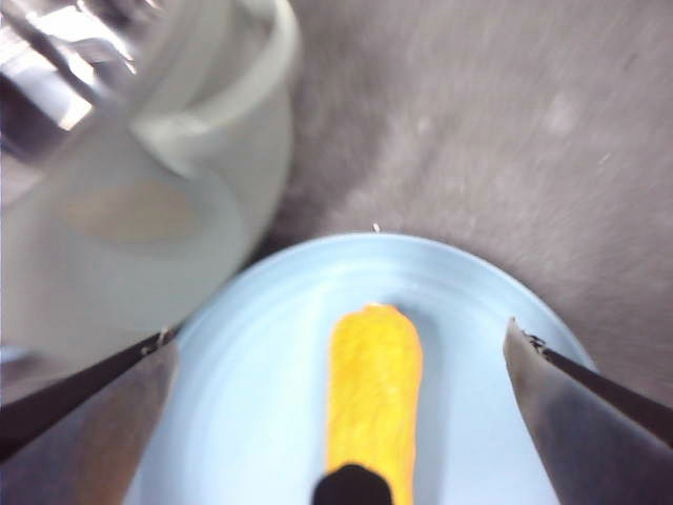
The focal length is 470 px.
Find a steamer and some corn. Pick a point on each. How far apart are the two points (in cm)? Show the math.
Steamer: at (159, 210), depth: about 17.6 cm
Corn: at (373, 390), depth: about 19.3 cm
Gap in the image plane: about 10.8 cm
Depth gap = 19.3 - 17.6 = 1.7 cm
Distance = sqrt(gap in the image plane^2 + depth gap^2) = sqrt(10.8^2 + 1.7^2) = 10.9 cm
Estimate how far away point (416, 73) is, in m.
0.31
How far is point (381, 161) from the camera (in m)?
0.28
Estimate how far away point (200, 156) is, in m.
0.17
